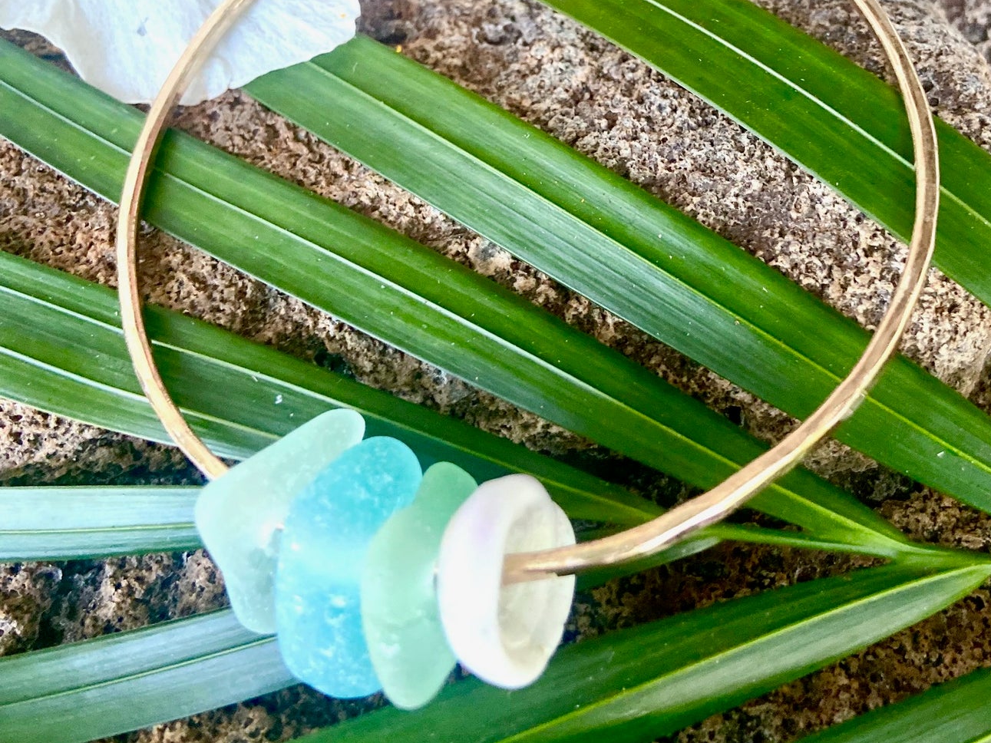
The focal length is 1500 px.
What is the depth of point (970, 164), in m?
0.143
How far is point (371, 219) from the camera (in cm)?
14.8
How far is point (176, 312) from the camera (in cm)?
14.3
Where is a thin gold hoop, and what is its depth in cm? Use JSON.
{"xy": [737, 482], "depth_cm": 12.4}
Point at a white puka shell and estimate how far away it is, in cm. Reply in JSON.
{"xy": [480, 591], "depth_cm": 11.3}
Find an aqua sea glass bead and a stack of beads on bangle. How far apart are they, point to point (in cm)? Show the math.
Aqua sea glass bead: at (336, 563), depth ~ 11.7 cm
Stack of beads on bangle: at (383, 563), depth ~ 11.5 cm
Difference across the image ~ 0.4 cm
Depth difference = 11.7 - 11.5 = 0.2 cm
Straight-line distance = sqrt(difference across the image**2 + depth difference**2) = sqrt(0.4**2 + 0.2**2) = 0.4 cm
